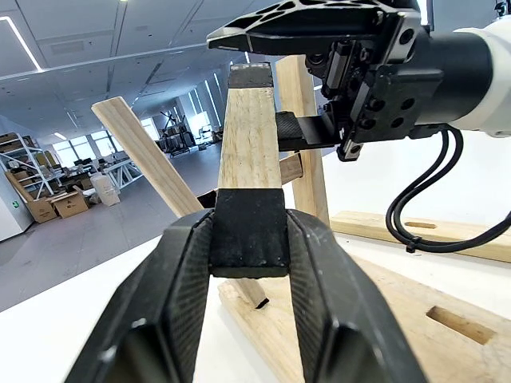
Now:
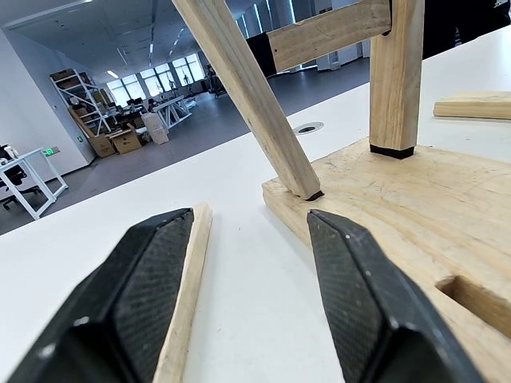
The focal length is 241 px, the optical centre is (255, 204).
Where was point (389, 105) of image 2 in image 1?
hidden
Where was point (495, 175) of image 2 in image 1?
[386, 283]
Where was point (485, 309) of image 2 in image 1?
out of view
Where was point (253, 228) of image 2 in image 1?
[210, 332]
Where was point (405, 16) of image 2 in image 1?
[310, 169]
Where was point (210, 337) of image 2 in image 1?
out of view
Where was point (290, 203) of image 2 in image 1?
[242, 311]
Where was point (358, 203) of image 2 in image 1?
hidden
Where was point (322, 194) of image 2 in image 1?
[267, 300]
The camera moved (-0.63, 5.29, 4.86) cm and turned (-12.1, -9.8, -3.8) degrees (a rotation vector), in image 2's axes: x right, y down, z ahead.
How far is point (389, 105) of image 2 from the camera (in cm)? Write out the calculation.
Match in image 1: hidden, so can't triangulate
Estimated depth ≈ 19.8 cm
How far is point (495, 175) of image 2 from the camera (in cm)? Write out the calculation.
Match in image 1: (386, 283)
Lens distortion: small
Without the rotation = (386, 283) rotated by (12.1, 9.8, 3.8) degrees = (432, 245)
Disparity in y = 245 - 175 = 70 px
Pixels from centre = 245 - 204 = 41 px
Depth = (focal length * move down - pixels from centre * move ahead) / disparity = (241 * 5.29 - 41 * 4.86) / 70 = (1274.89 - 199.26) / 70 = 1075.63 / 70 = 15.4 cm
